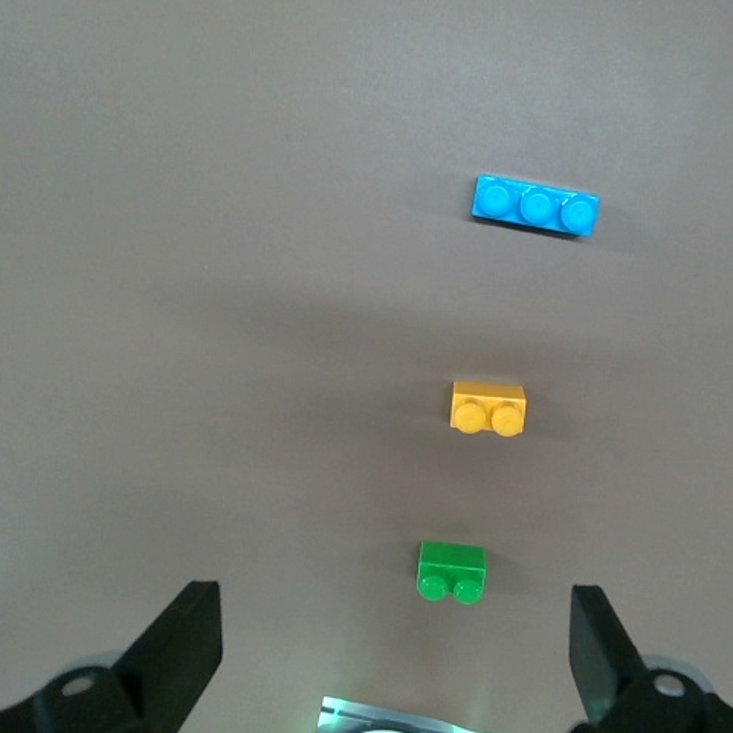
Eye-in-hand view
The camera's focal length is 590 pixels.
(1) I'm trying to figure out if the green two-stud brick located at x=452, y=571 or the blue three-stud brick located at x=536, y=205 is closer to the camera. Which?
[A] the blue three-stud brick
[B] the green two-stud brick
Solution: A
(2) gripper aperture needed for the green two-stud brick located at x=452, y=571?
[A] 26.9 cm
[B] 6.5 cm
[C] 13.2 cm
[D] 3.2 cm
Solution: B
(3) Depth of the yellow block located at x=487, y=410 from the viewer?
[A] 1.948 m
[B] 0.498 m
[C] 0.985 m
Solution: B
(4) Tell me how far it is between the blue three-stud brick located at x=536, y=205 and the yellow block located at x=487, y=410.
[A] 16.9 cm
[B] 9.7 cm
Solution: A
